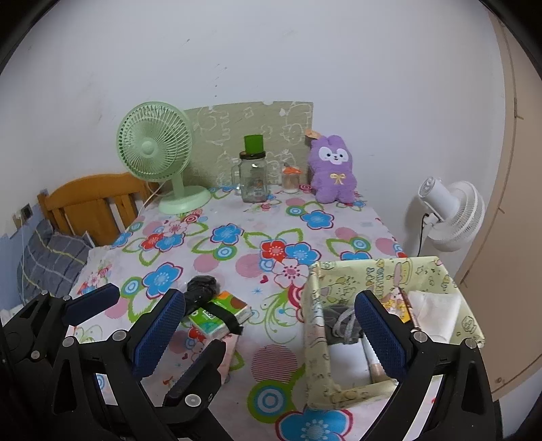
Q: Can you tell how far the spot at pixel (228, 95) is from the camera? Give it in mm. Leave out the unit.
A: 538
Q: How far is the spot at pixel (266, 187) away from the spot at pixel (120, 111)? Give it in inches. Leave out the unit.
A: 24.7
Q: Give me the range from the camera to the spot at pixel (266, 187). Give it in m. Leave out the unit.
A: 0.576
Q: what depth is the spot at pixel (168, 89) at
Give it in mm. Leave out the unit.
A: 505
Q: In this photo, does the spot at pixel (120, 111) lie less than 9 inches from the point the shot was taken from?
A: No.
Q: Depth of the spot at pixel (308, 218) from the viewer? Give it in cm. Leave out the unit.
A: 51.0
